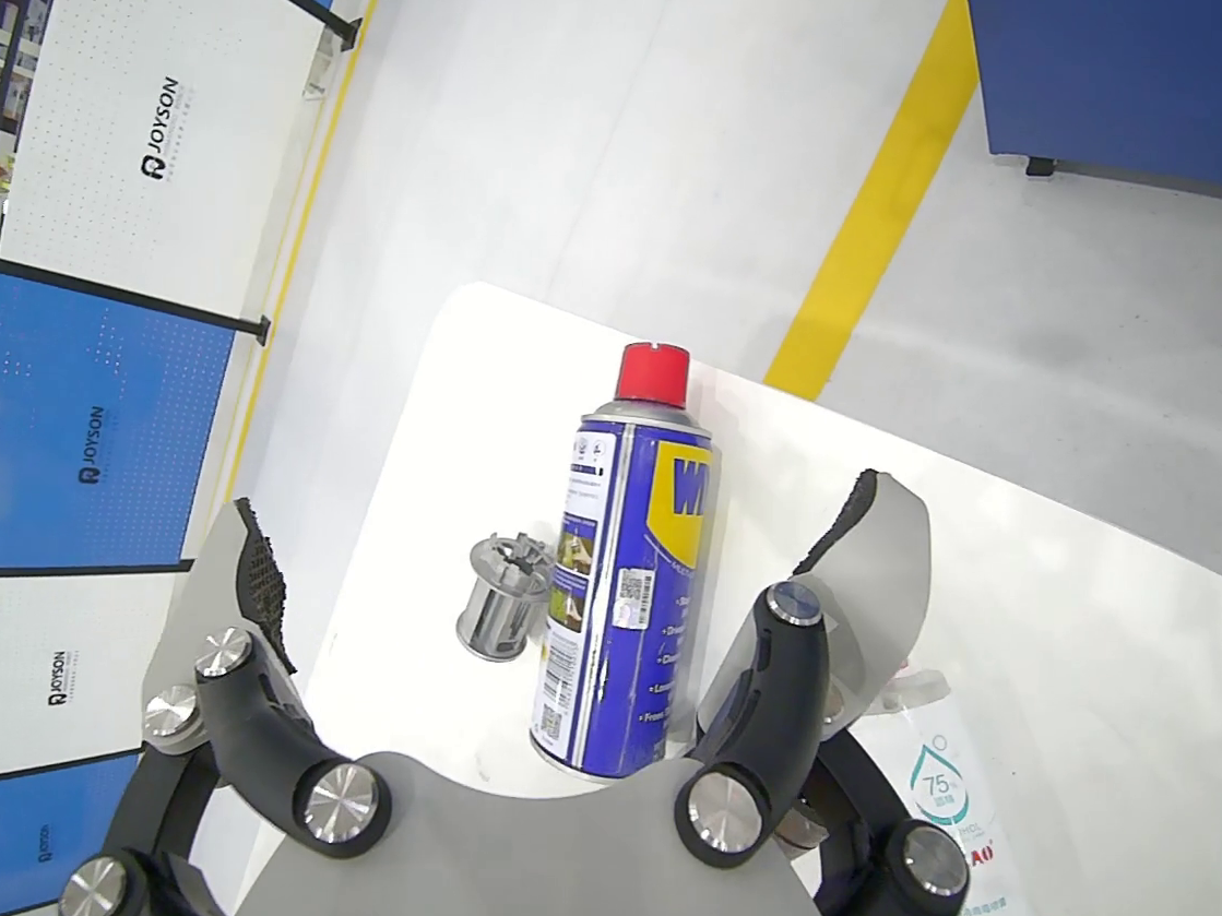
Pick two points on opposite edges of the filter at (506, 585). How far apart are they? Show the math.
Actual size ≈ 7.2 cm
Opposite edges: (493, 660), (516, 536)
Size in pixels = sqrt((516 - 493)^2 + (660 - 536)^2) = 126 px
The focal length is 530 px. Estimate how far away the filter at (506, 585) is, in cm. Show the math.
Distance from the camera = focal length * actual size / size in pixels = 530 * 7.2 / 126 = 30.3 cm
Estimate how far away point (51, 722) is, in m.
2.719
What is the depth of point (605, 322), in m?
1.209
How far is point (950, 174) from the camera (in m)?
0.785
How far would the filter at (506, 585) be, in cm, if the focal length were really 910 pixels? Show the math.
Distance from the camera = focal length * actual size / size in pixels = 910 * 7.2 / 126 = 52.0 cm
